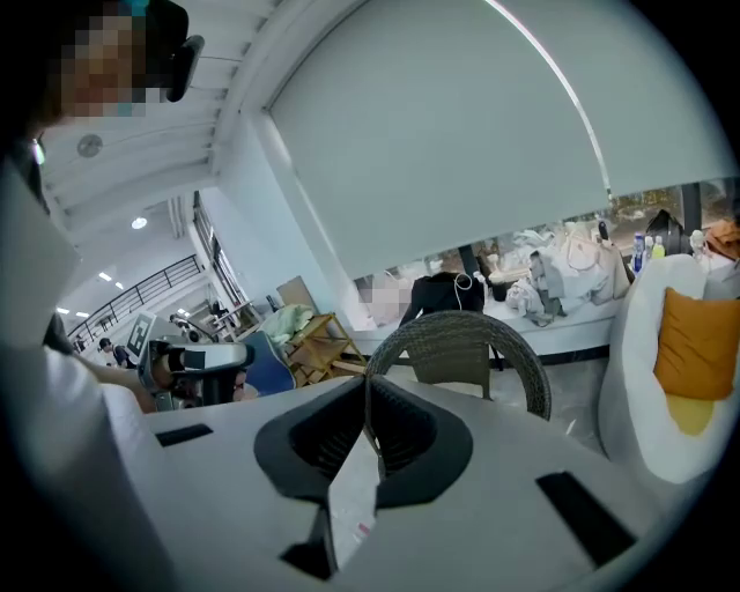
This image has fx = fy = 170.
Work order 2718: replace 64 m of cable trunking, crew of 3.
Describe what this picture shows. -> A fisheye view over a pale table with black gripper jaws in front, a woven chair behind it, and a cluttered windowsill under a large lowered blind in a bright indoor space.
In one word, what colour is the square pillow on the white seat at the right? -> Orange
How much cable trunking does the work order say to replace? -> The work order says to replace 64 m of cable trunking.
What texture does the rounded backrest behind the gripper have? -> It has a woven, wicker-like texture.
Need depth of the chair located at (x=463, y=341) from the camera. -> Approx. 0.48 m.
